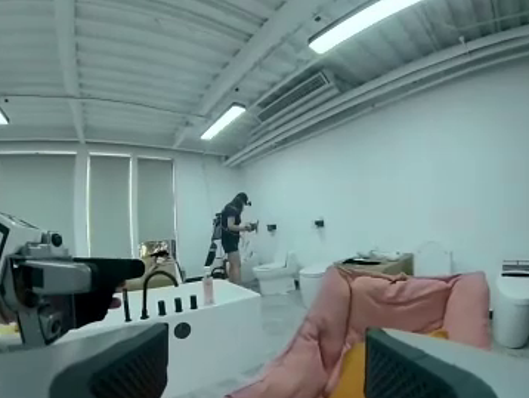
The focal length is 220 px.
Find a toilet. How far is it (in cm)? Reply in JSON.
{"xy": [278, 277], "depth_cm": 335.6}
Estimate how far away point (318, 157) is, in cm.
332.0
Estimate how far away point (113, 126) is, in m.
3.251
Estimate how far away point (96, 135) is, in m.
3.245
